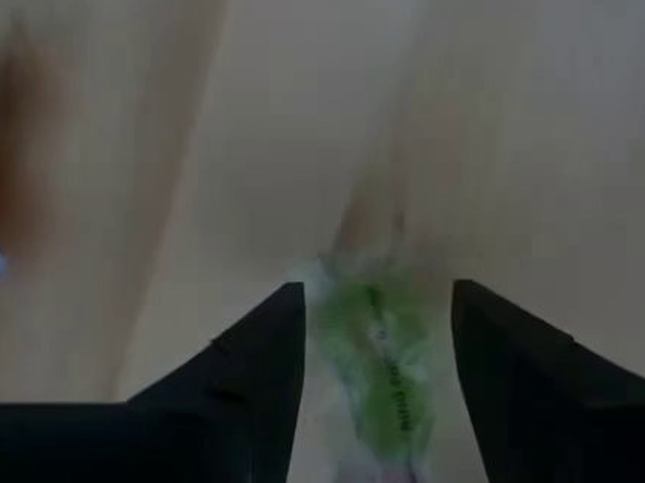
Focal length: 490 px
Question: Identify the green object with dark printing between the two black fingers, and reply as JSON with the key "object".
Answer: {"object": "small wrapped packet"}

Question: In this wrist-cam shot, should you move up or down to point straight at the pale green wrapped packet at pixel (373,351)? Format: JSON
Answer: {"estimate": "down"}

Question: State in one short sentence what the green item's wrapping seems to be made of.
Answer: It seems to be made of thin, partly clear plastic.

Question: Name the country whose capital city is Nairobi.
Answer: Nairobi is the capital of Kenya.

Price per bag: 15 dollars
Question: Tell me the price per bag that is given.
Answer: 15 dollars

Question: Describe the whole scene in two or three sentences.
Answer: A dim, blurry close-up shows two dark gripper fingers reaching in from the bottom corners. Between them, a green and clear wrapped item with dark printing lies on a pale, wood-like surface. A blurred reddish-brown shape is visible at the left edge.

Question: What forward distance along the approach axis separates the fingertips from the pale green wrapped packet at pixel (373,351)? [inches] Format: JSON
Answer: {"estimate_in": 0.2}

